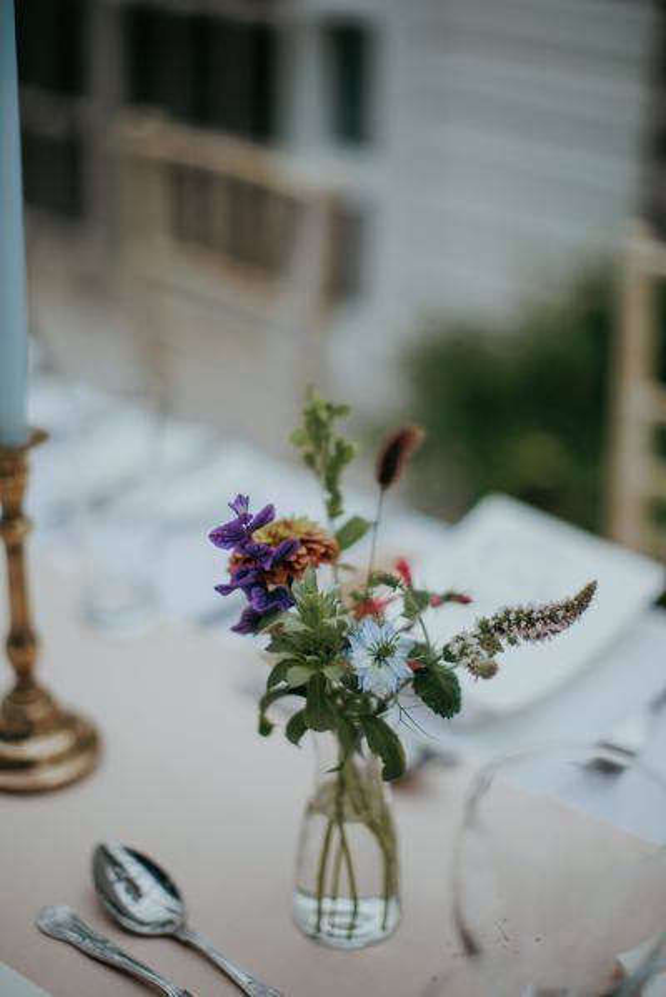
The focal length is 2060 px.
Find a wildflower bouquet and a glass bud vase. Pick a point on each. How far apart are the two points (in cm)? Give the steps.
Wildflower bouquet: at (355, 663), depth ≈ 99.9 cm
Glass bud vase: at (347, 853), depth ≈ 109.2 cm
Offset across the image ≈ 10.8 cm
Depth offset = 109.2 - 99.9 = 9.3 cm
Straight-line distance = √(offset across the image² + depth offset²) = √(10.8² + 9.3²) = 14.3 cm
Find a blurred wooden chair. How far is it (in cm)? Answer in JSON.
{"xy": [230, 268], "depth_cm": 234.9}
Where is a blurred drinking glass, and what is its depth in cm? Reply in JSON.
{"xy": [125, 493], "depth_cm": 144.1}
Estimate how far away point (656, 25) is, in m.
2.693
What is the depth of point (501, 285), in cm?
305.8
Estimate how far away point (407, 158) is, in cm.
302.4
